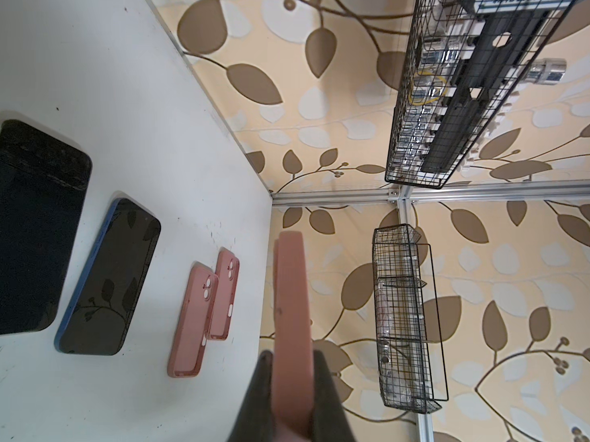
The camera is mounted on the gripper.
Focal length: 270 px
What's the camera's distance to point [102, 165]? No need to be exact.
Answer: Its depth is about 28 cm.
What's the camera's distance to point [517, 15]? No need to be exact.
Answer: Its depth is about 22 cm.
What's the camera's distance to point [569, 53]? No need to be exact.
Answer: Its depth is about 41 cm.
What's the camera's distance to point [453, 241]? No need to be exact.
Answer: Its depth is about 77 cm.
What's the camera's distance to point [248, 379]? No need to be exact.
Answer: Its depth is about 65 cm.
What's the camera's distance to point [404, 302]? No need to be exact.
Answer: Its depth is about 70 cm.
